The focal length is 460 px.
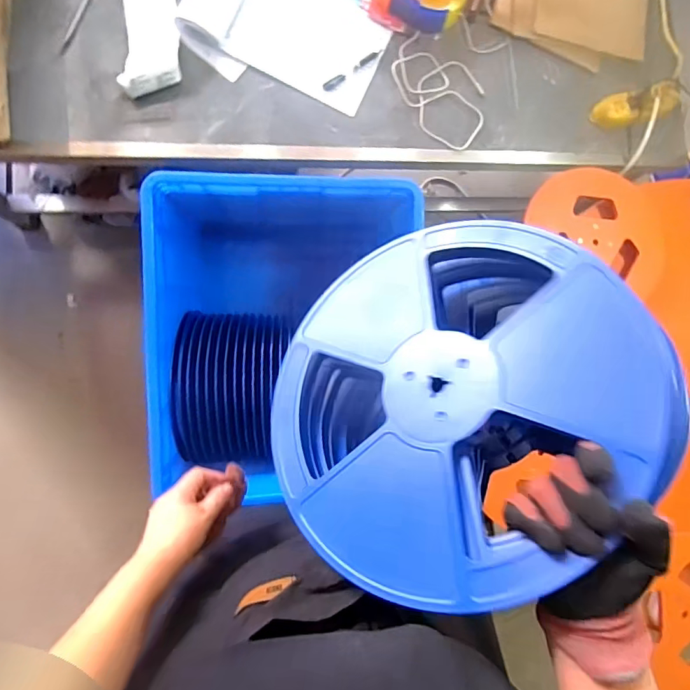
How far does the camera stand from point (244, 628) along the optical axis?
0.37 m

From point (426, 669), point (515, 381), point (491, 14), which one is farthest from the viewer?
point (491, 14)

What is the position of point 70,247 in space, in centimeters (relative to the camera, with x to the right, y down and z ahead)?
(-69.7, -24.9, 125.4)

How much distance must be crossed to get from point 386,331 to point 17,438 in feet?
4.70

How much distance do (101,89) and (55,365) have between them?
33.88 inches

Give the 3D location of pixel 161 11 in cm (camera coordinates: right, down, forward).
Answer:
(-31.7, -58.5, 84.6)

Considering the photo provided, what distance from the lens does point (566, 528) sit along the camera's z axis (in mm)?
286

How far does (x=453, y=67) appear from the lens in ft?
2.93

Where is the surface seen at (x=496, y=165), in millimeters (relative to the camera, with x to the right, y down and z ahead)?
(311, -366, 922)

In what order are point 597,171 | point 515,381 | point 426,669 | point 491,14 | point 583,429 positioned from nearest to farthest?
point 426,669, point 583,429, point 515,381, point 597,171, point 491,14

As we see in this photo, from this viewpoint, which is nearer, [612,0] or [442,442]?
[442,442]

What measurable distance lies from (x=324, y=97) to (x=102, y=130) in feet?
1.30

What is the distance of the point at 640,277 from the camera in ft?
2.67

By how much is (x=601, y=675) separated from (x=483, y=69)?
3.246 feet

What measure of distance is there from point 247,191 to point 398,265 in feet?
1.68

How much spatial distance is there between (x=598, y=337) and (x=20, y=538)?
1.74 metres

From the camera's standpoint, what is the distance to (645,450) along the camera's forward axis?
0.29 m

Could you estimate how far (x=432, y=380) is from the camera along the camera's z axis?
15.07 inches

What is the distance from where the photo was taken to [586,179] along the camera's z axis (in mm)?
805

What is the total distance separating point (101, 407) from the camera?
1463mm

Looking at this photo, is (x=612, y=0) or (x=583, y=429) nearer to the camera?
(x=583, y=429)

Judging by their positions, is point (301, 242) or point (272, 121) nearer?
point (272, 121)

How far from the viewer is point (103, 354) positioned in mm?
1364
